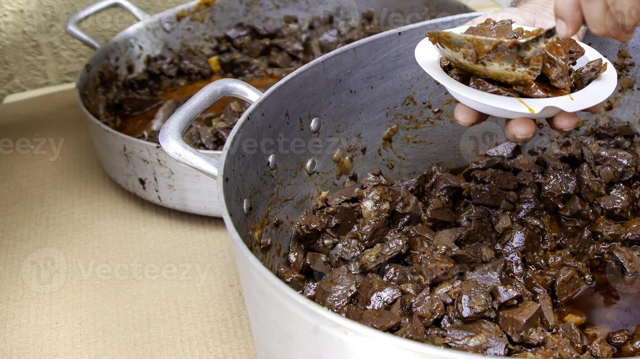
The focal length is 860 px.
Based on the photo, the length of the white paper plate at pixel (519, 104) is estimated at 16.5 centimetres.
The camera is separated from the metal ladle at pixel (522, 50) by 70.9 centimetres.
